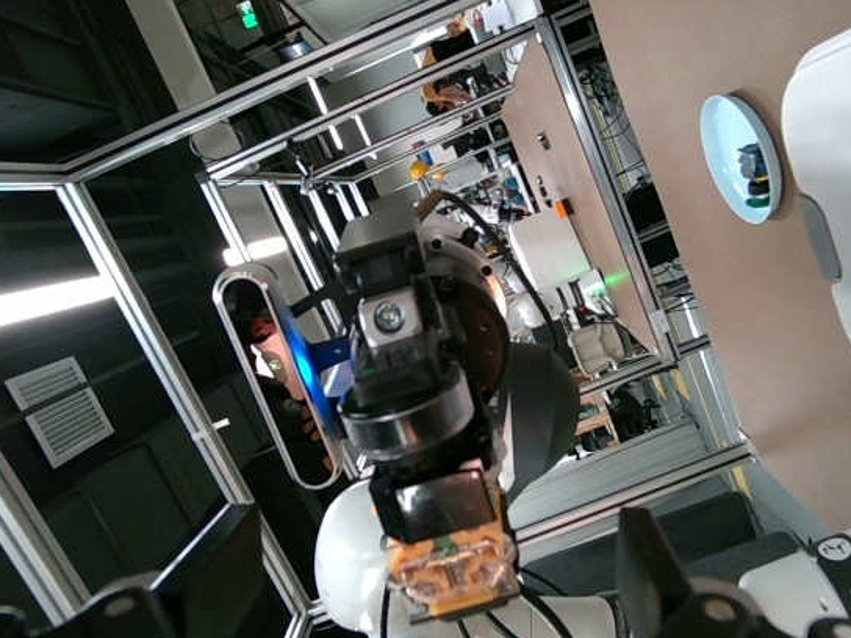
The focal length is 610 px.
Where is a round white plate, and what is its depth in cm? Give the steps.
Position in the image: (732, 125)
Endpoints: (717, 96), (766, 218)
Size in the image = √((766 − 717)² + (218 − 96)²) = 131 px
Physical size ≈ 17.6 cm
Depth = focal length × physical size / size in the image = 610 × 17.6 / 131 = 82.0 cm
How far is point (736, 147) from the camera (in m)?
0.809
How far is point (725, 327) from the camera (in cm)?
124.2
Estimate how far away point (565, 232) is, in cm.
291.9
